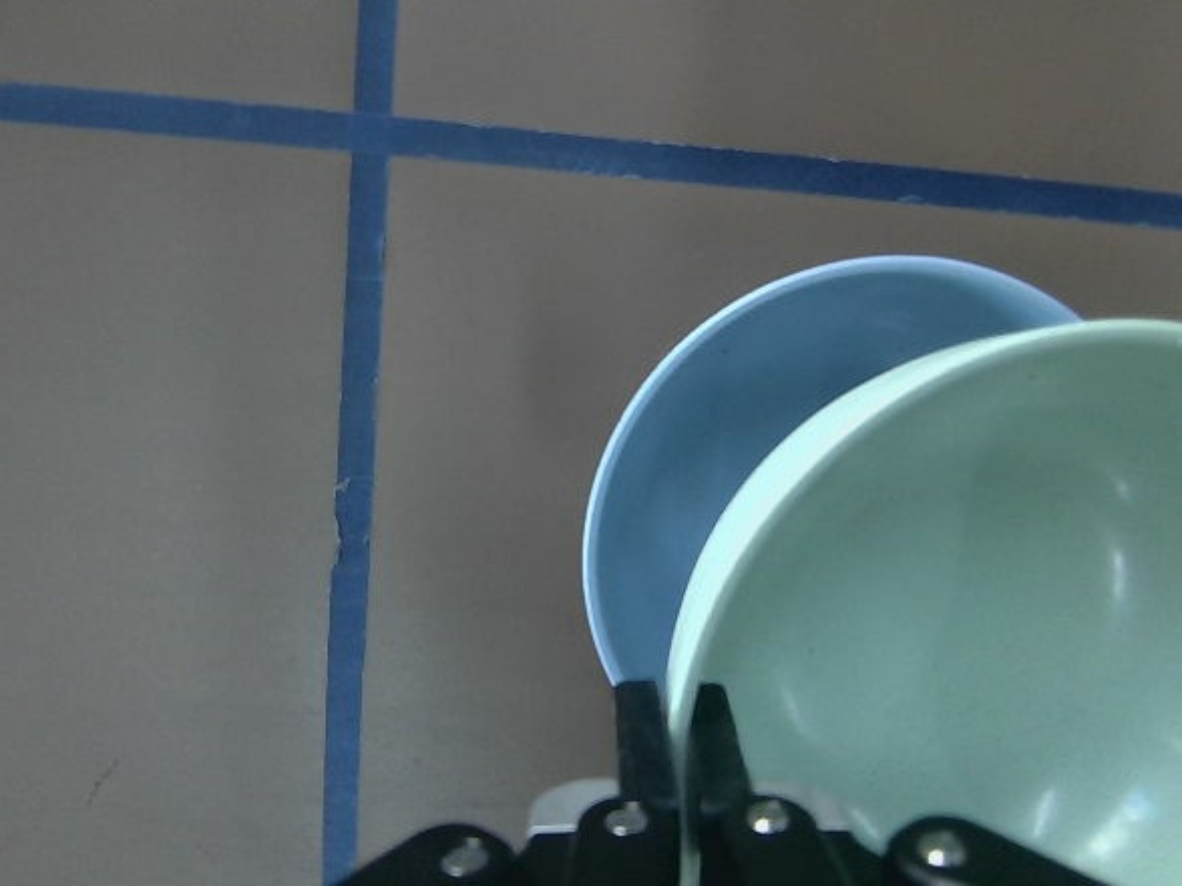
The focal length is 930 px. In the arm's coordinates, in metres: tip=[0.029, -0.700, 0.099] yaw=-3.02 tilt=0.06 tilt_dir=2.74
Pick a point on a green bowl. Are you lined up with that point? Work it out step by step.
Green bowl: at (973, 607)
Going straight down, the gripper lands at: (631, 591)
Gap right in the picture ≈ 0.064 m
Gap up in the picture ≈ 0.012 m
Picture right, in the arm's axes = (cos(yaw), sin(yaw)) = (cos(-3.02), sin(-3.02)) = (-0.993, -0.121)
Picture up, in the arm's axes = (-sin(yaw), cos(yaw)) = (0.121, -0.993)
Move = gap right * picture right + gap up * picture up = 0.064 * (-0.993, -0.121) + 0.012 * (0.121, -0.993) = (-0.062, -0.020) m
Goal = tip + move = (0.029, -0.700) + (-0.062, -0.020) = (-0.033, -0.720) m
Length of the move = sqrt((-0.062)^2 + (-0.020)^2) = 0.065 m
Lined up (within 0.02 m)? 0.065 >= 0.02, so no
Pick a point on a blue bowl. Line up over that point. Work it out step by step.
Blue bowl: at (752, 434)
Going straight down, the gripper lands at: (631, 591)
Gap right in the picture ≈ 0.033 m
Gap up in the picture ≈ 0.037 m
Picture right, in the arm's axes = (cos(yaw), sin(yaw)) = (cos(-3.02), sin(-3.02)) = (-0.993, -0.121)
Picture up, in the arm's axes = (-sin(yaw), cos(yaw)) = (0.121, -0.993)
Move = gap right * picture right + gap up * picture up = 0.033 * (-0.993, -0.121) + 0.037 * (0.121, -0.993) = (-0.028, -0.041) m
Goal = tip + move = (0.029, -0.700) + (-0.028, -0.041) = (0.001, -0.741) m
Length of the move = sqrt((-0.028)^2 + (-0.041)^2) = 0.050 m
Lined up before the move (within 0.02 m)? 0.050 >= 0.02, so no
